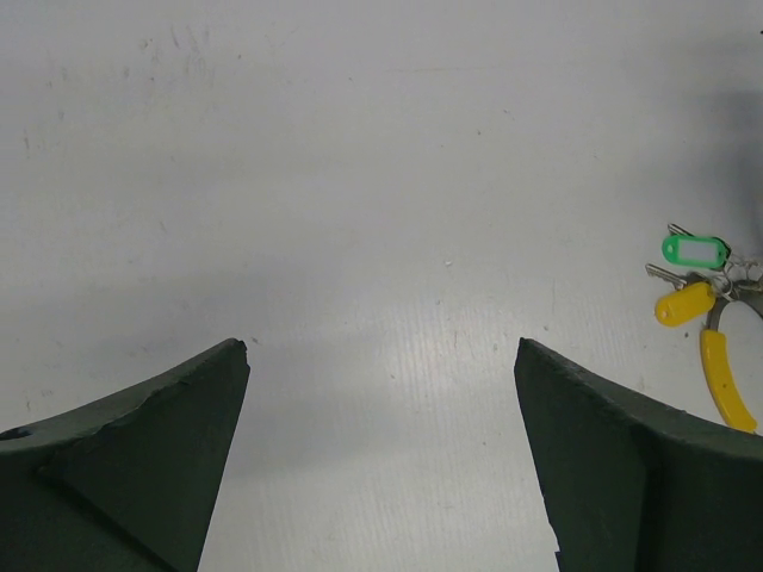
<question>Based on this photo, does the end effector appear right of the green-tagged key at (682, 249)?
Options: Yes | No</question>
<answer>No</answer>
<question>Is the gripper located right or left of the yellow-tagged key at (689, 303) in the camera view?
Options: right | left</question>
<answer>left</answer>
